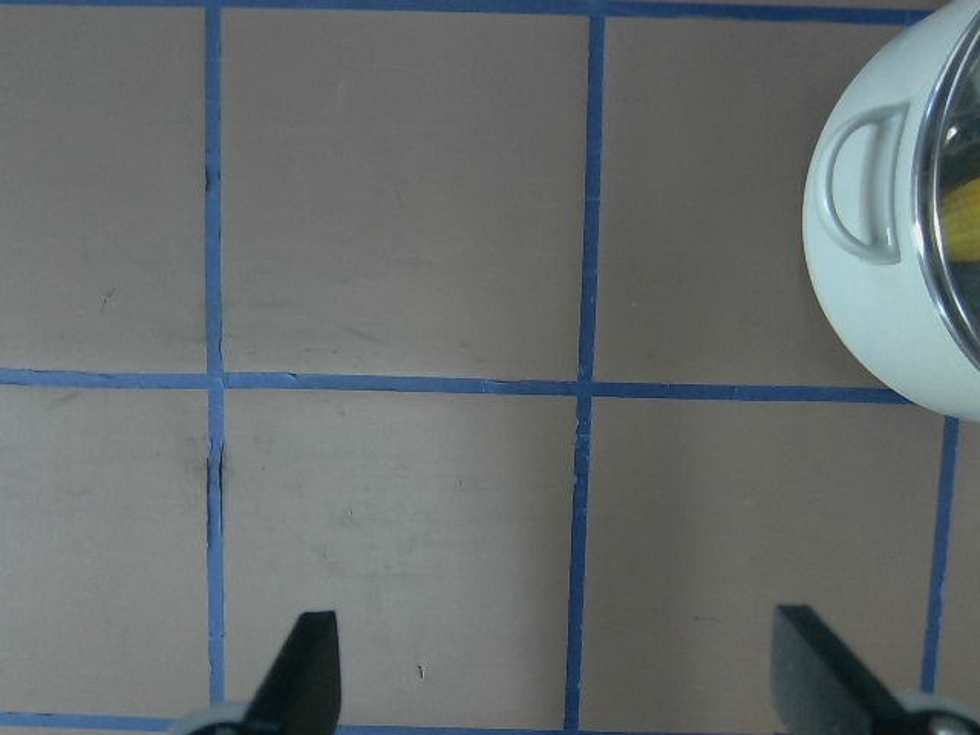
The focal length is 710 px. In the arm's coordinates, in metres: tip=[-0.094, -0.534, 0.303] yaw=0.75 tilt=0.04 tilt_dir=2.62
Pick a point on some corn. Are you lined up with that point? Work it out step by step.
Corn: pixel (957, 230)
Going straight down, the gripper lands at: (518, 425)
Offset right in the picture ≈ 0.233 m
Offset up in the picture ≈ 0.112 m
Picture right, in the arm's axes = (cos(yaw), sin(yaw)) = (cos(0.75), sin(0.75)) = (0.732, 0.682)
Picture up, in the arm's axes = (-sin(yaw), cos(yaw)) = (-0.682, 0.732)
Move = offset right × picture right + offset up × picture up = 0.233 × (0.732, 0.682) + 0.112 × (-0.682, 0.732) = (0.094, 0.241) m
New position = tip + move = (-0.094, -0.534) + (0.094, 0.241) = (0.000, -0.293) m
Distance to move = √(0.094² + 0.241²) = 0.259 m
Lined up (within 0.02 m)? 0.259 ≥ 0.02, so no
